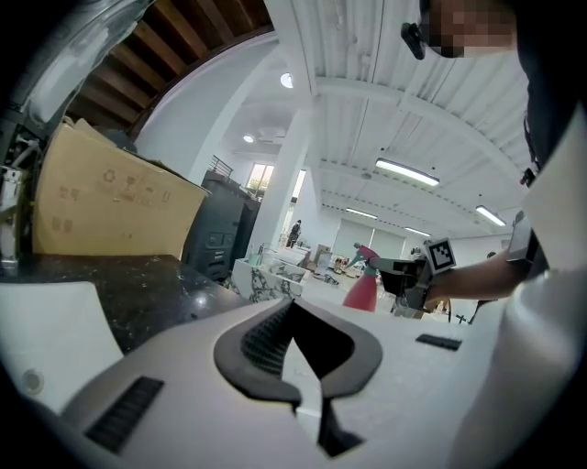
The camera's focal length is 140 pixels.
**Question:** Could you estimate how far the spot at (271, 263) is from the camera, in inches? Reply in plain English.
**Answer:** In this image, the depth of the spot at (271, 263) is roughly 44.8in.

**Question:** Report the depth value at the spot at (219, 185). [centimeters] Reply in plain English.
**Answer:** The spot at (219, 185) is at a depth of 92.8cm.

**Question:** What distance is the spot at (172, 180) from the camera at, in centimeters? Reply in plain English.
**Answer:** The distance between the lens and the spot at (172, 180) is 33.5cm.

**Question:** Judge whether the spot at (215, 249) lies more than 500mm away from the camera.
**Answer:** Yes.

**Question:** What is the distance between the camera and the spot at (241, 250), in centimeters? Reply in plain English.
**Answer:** The camera is separated from the spot at (241, 250) by 154.8cm.

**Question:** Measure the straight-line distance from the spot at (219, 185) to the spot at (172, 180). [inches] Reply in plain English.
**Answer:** The spot at (219, 185) and the spot at (172, 180) are 25.4in apart.

